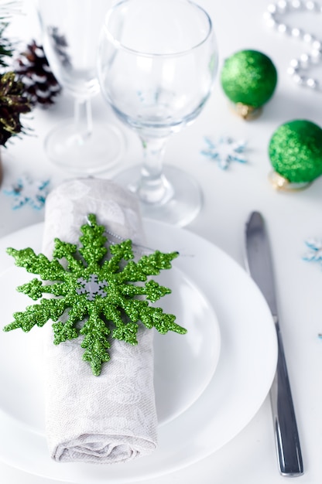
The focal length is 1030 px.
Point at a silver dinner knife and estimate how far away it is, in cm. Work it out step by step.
Position in the image: (280, 379)
Opposite edges: (252, 212), (294, 476)
Size in pixels = √((294 − 252)² + (476 − 212)²) = 267 px
True size ≈ 17.9 cm
Distance from the camera = focal length × true size ÷ size in pixels = 1030 × 17.9 ÷ 267 = 69.1 cm
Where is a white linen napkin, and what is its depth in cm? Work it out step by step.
Position in the image: (128, 369)
Opposite edges: (89, 178), (103, 461)
Size in pixels = √((103 − 89)² + (461 − 178)²) = 283 px
True size ≈ 17.4 cm
Distance from the camera = focal length × true size ÷ size in pixels = 1030 × 17.4 ÷ 283 = 63.3 cm
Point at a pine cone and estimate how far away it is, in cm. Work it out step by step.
Position in the image: (36, 76)
Opposite edges: (27, 45), (47, 106)
Size in pixels = √((47 − 27)² + (106 − 45)²) = 64 px
True size ≈ 5.4 cm
Distance from the camera = focal length × true size ÷ size in pixels = 1030 × 5.4 ÷ 64 = 86.9 cm
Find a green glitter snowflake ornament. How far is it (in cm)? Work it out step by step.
Position in the image: (94, 293)
Opposite edges: (18, 287), (174, 316)
Size in pixels = √((174 − 18)² + (316 − 287)²) = 159 px
True size ≈ 10.4 cm
Distance from the camera = focal length × true size ÷ size in pixels = 1030 × 10.4 ÷ 159 = 67.4 cm
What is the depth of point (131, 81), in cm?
75.8
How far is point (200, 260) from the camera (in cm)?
73.7
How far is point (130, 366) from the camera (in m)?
0.640
